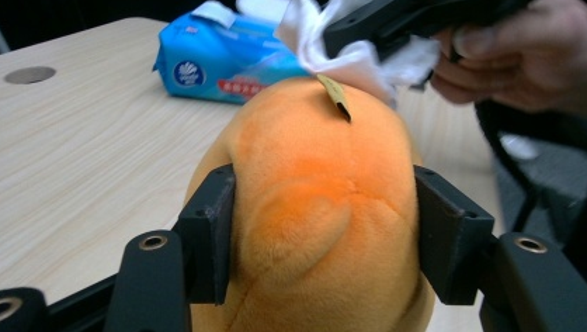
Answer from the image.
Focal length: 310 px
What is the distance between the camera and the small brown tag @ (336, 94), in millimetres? 90 mm
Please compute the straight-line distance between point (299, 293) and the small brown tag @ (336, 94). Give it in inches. 2.2 in
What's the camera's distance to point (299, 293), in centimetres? 7.3 cm
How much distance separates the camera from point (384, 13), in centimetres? 11.5 cm
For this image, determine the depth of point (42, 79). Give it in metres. 0.355 m
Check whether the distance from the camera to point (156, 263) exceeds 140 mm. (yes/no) no
